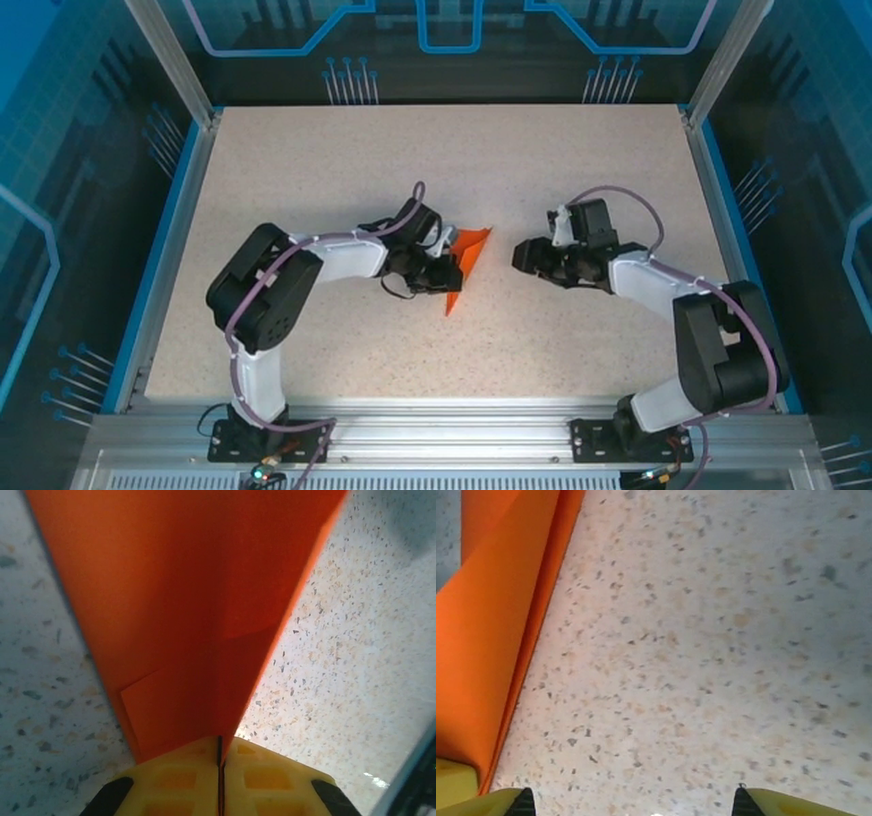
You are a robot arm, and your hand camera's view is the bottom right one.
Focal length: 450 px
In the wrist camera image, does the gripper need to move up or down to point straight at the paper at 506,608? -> Direction: up.
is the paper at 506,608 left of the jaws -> Yes
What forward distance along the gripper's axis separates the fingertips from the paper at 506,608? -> 8.2 centimeters.
